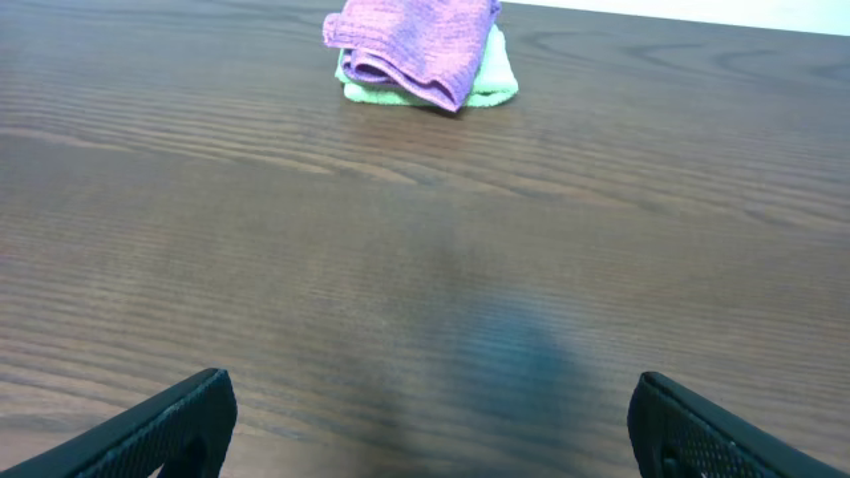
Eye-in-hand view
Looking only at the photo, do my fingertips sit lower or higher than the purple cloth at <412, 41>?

Lower.

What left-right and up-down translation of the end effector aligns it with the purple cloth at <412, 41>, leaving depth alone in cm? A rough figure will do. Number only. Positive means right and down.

(-1, -6)

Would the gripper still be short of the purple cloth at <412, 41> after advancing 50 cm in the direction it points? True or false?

False.

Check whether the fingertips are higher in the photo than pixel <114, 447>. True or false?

True.

